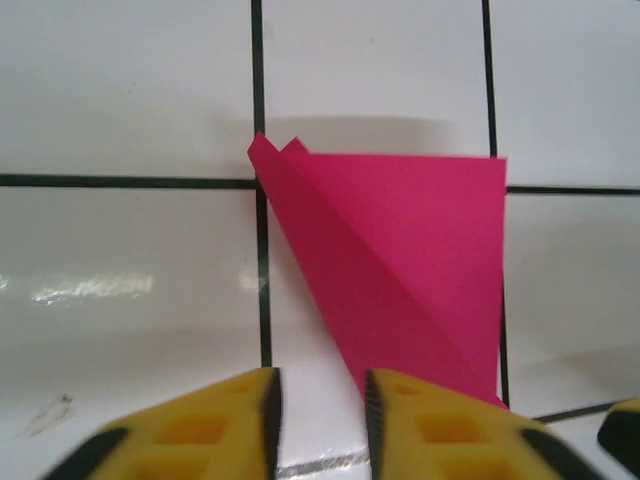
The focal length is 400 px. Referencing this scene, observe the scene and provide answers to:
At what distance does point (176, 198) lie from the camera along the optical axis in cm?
12.9

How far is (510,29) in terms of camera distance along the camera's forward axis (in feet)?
0.568

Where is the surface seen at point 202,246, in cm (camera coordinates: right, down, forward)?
(-3.8, 0.1, 13.1)

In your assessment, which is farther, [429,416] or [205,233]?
[205,233]

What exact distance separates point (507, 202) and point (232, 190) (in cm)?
11.6

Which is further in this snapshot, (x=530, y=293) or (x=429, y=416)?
(x=530, y=293)

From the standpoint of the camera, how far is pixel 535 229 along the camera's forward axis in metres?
0.173

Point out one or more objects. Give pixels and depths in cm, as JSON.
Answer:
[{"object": "magenta-pink folded paper plane", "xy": [400, 260], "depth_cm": 13.2}]

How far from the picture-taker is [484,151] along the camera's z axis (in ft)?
0.546

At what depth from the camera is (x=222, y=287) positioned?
0.435ft

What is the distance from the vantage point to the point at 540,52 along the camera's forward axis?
178mm

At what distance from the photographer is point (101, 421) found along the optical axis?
0.120 meters

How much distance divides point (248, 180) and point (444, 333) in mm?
86

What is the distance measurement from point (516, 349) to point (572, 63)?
5.30 inches

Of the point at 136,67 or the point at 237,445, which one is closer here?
the point at 237,445

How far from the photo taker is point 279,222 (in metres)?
0.127

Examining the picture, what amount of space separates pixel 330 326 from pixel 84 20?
0.413 feet

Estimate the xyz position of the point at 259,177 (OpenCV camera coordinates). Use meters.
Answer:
(-0.019, -0.021, 0.128)
